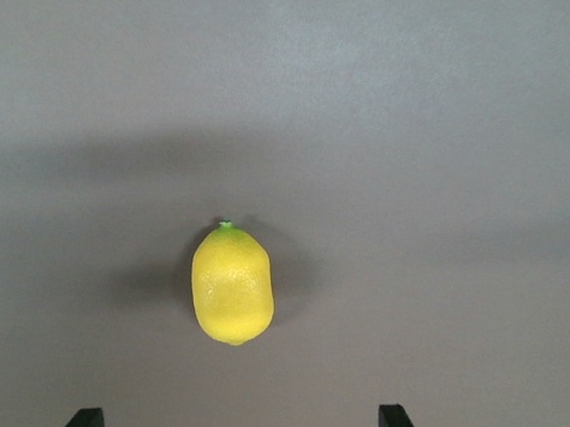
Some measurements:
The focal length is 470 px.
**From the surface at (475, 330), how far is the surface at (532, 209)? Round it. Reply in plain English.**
Around 11 cm, point to point.

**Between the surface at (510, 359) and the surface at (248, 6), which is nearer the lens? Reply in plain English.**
I'd say the surface at (248, 6).

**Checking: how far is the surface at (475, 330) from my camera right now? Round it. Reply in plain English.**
Maybe 39 cm.

